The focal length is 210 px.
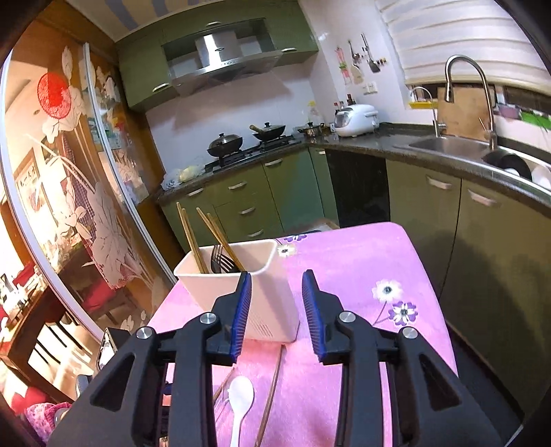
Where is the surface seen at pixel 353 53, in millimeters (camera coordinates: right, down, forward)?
(643, -1398, 1180)

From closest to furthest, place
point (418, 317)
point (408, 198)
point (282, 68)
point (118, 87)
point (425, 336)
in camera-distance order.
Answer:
1. point (425, 336)
2. point (418, 317)
3. point (408, 198)
4. point (118, 87)
5. point (282, 68)

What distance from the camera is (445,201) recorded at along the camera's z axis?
0.569 m

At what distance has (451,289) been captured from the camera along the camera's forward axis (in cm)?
62.7

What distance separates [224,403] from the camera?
0.218 metres

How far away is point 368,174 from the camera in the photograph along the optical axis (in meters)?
1.000

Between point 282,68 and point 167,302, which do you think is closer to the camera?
point 167,302

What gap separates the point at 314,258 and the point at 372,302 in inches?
6.93

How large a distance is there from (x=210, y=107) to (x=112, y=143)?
3.538 ft

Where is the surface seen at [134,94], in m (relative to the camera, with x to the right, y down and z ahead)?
(-1.160, -1.109, 1.217)

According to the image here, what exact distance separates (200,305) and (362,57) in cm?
184.9

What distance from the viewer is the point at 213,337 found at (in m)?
0.075

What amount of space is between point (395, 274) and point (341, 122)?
122.6 centimetres

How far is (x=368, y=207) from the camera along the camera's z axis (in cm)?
114.2

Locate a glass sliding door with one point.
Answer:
(69,193)

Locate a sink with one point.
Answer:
(454, 144)

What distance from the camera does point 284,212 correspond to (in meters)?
1.807

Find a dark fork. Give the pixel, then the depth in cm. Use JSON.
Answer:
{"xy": [219, 260], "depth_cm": 29.4}

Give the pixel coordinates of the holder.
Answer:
[255, 292]

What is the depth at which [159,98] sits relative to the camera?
1453 mm

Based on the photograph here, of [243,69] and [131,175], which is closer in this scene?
[131,175]
